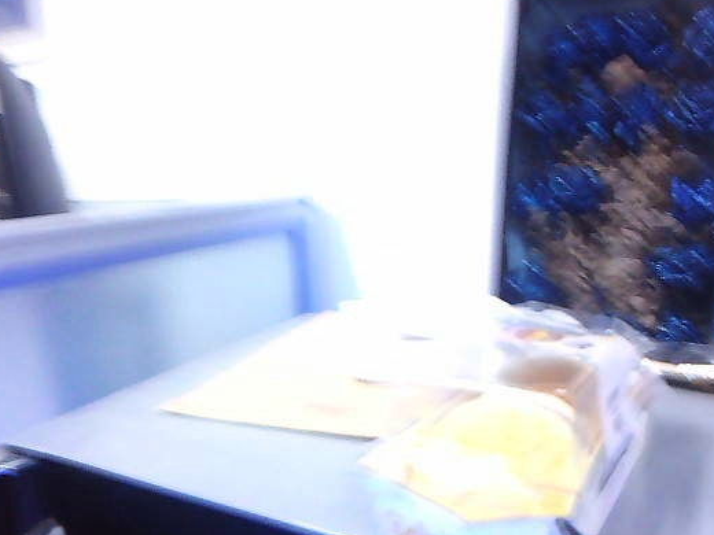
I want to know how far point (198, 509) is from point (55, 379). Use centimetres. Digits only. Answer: 32.8
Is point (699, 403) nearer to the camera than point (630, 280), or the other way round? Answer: point (699, 403)
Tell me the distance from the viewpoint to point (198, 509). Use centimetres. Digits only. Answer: 25.8
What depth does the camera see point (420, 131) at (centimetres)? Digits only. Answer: 80.0
